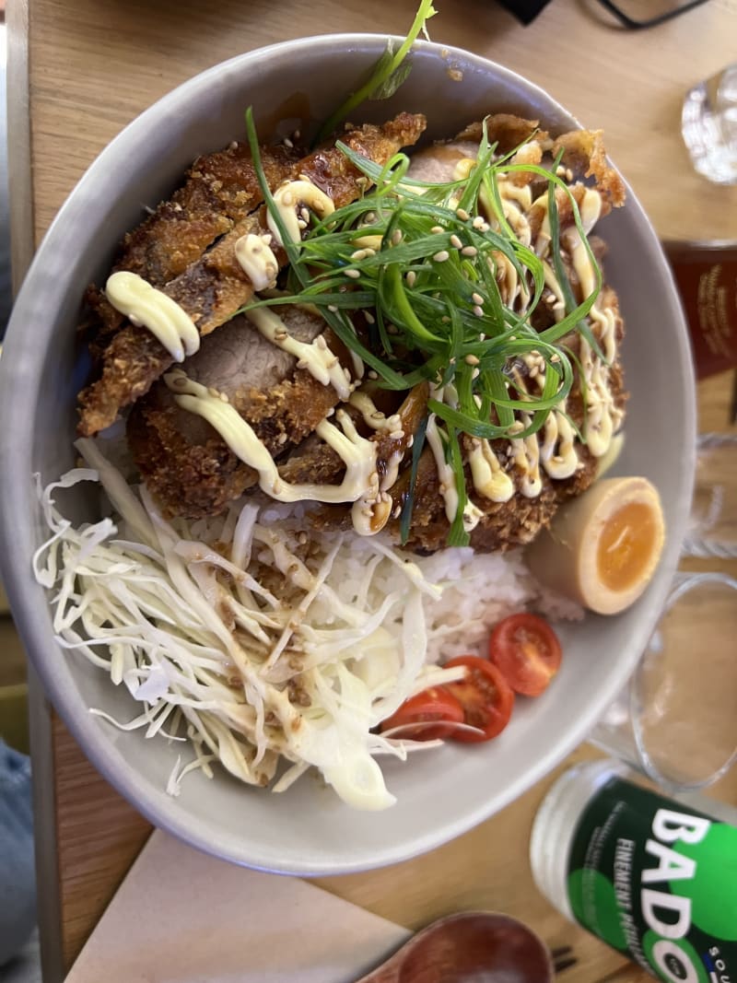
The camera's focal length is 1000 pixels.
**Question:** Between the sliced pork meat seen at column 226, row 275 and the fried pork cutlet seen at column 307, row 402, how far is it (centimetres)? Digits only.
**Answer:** 3.6

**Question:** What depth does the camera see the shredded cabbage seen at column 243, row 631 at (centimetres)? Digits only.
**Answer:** 28.1

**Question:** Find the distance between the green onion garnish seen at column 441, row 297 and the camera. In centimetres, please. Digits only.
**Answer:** 25.1

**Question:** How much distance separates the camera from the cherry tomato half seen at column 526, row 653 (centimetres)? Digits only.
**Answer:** 33.0

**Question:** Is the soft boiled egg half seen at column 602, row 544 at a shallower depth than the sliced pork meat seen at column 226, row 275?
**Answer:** no

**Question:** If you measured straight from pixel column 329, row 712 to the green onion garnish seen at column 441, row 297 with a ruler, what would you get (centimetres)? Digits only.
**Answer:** 12.3

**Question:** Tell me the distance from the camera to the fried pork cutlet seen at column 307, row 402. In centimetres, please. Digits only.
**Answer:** 24.5

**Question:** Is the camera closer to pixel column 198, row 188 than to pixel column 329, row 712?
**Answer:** yes

